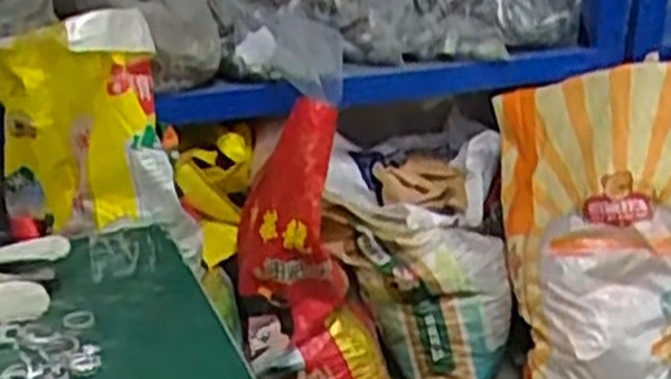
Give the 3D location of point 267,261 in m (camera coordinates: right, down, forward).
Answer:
(-0.119, 0.125, 1.675)

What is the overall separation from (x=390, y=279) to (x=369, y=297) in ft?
0.170

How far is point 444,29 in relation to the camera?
6.483ft

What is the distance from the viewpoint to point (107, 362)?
1.914 feet

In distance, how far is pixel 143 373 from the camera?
22.84 inches

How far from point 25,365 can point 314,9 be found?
1.376 metres

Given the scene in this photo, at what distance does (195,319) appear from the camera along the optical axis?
64.6 centimetres

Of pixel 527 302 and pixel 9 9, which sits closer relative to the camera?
pixel 9 9

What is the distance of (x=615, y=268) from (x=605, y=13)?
58.8cm

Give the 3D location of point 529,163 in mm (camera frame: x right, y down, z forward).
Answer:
(371, -49, 1864)

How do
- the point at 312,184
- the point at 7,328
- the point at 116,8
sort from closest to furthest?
the point at 7,328 < the point at 116,8 < the point at 312,184

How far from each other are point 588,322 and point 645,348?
108 mm

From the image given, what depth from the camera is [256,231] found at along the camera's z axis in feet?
5.516

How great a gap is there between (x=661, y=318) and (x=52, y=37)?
113.7 centimetres

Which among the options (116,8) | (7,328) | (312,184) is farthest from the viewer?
(312,184)

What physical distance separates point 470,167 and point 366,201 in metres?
0.315

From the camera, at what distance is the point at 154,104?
5.405 ft

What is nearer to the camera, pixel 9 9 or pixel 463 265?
pixel 9 9

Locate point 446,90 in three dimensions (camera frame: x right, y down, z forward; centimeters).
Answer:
(21.6, -19.3, 190.0)

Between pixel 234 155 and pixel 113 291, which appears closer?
pixel 113 291

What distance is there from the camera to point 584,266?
68.48 inches

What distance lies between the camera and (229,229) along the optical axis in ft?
6.005

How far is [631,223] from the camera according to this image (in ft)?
5.713
